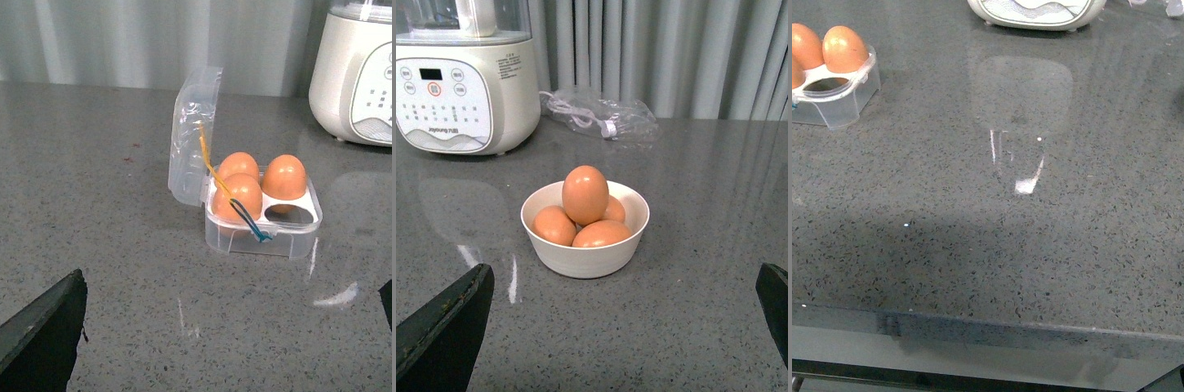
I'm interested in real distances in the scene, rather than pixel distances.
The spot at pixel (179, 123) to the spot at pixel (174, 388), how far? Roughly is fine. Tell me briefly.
~174 mm

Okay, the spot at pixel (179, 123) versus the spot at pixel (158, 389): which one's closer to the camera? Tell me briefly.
The spot at pixel (158, 389) is closer to the camera.

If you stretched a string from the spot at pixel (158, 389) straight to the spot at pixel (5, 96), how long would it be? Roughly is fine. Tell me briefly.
About 641 mm.

